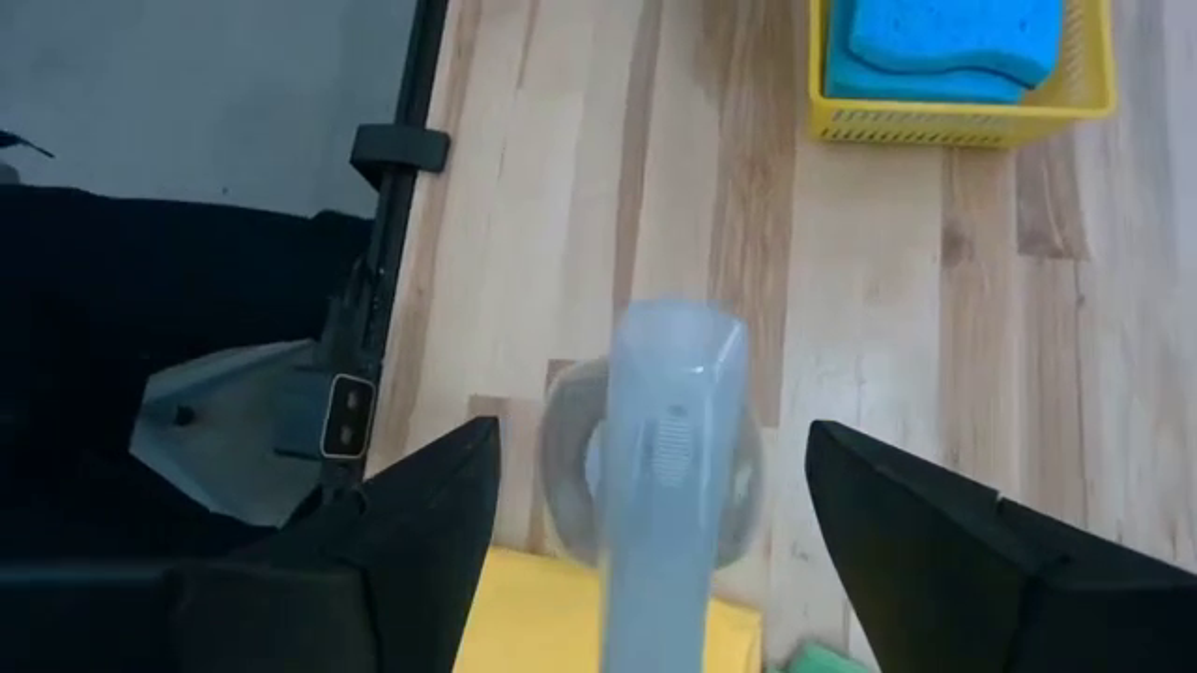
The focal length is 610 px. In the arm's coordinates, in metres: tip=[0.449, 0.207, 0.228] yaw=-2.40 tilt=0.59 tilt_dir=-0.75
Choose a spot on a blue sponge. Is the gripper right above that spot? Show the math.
Blue sponge: pixel (917, 36)
Spot straight below the gripper: (658, 443)
Offset right in the image ≈ 0.147 m
Offset up in the image ≈ 0.222 m
Image right, in the arm's axes = (cos(yaw), sin(yaw)) = (cos(-2.40), sin(-2.40)) = (-0.737, -0.675)
Image up, in the arm's axes = (-sin(yaw), cos(yaw)) = (0.675, -0.737)
Move = offset right × image right + offset up × image up = 0.147 × (-0.737, -0.675) + 0.222 × (0.675, -0.737) = (0.042, -0.263) m
New position = tip + move = (0.449, 0.207) + (0.042, -0.263) = (0.491, -0.056) m
Length of the move = √(0.042² + (-0.263)²) = 0.266 m
Lined up (within 0.02 m)? 0.266 ≥ 0.02, so no
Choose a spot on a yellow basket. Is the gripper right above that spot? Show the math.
Yellow basket: pixel (1074, 96)
Spot straight below the gripper: (658, 443)
Offset right in the image ≈ 0.229 m
Offset up in the image ≈ 0.191 m
Image right, in the arm's axes = (cos(yaw), sin(yaw)) = (cos(-2.40), sin(-2.40)) = (-0.737, -0.675)
Image up, in the arm's axes = (-sin(yaw), cos(yaw)) = (0.675, -0.737)
Move = offset right × image right + offset up × image up = 0.229 × (-0.737, -0.675) + 0.191 × (0.675, -0.737) = (-0.040, -0.295) m
New position = tip + move = (0.449, 0.207) + (-0.040, -0.295) = (0.409, -0.088) m
Length of the move = √((-0.040)² + (-0.295)²) = 0.298 m
Lined up (within 0.02 m)? 0.298 ≥ 0.02, so no
